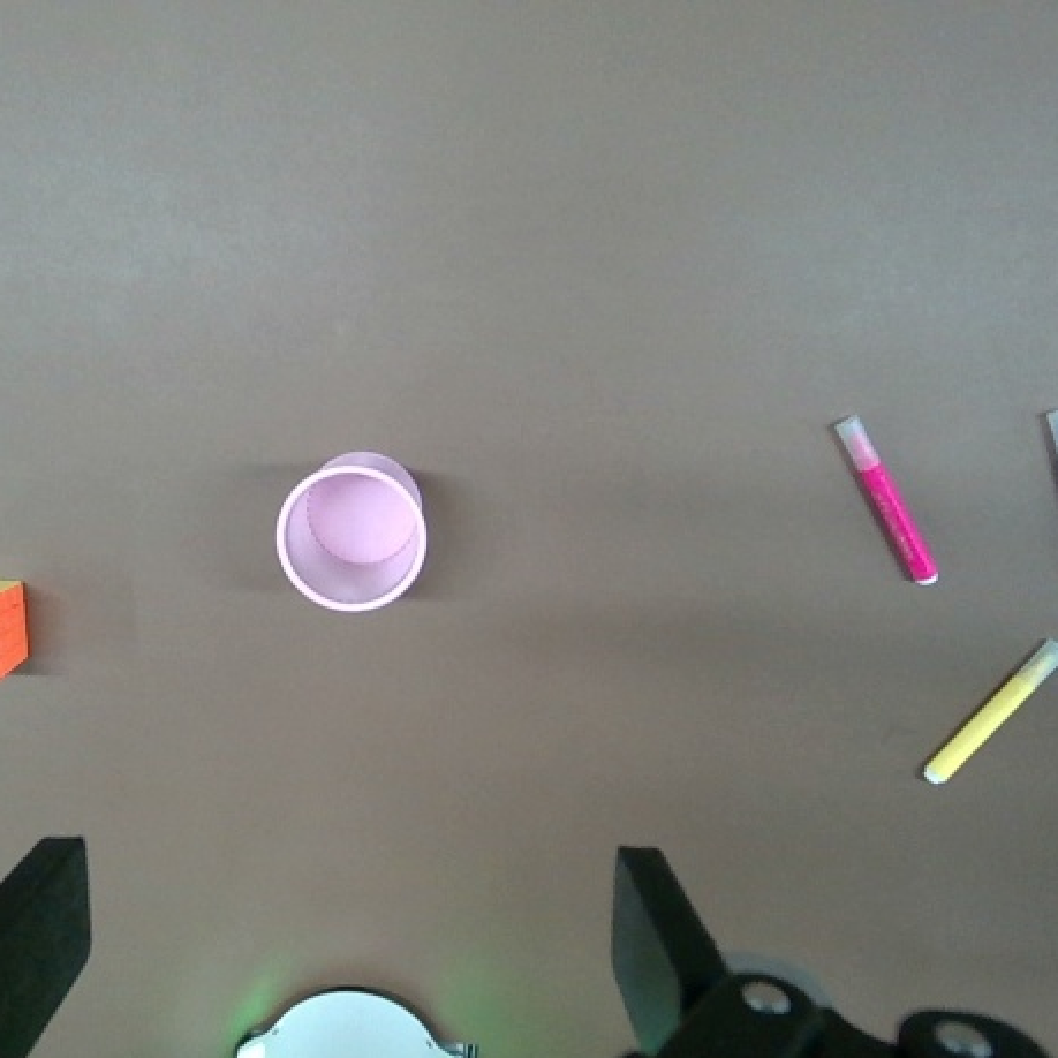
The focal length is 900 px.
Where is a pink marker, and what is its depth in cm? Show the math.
Location: (874, 478)
Opposite edges: (846, 418), (928, 583)
Size in pixels = sqrt((928 - 846)^2 + (583 - 418)^2) = 184 px
True size: about 13.1 cm
Distance = focal length * true size / size in pixels = 900 * 13.1 / 184 = 64.1 cm
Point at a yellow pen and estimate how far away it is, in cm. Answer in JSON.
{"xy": [1043, 662], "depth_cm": 63.1}
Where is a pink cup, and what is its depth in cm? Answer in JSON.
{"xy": [351, 529], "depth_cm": 62.4}
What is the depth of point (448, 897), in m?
0.70
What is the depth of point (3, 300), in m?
0.60
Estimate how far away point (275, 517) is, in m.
0.63
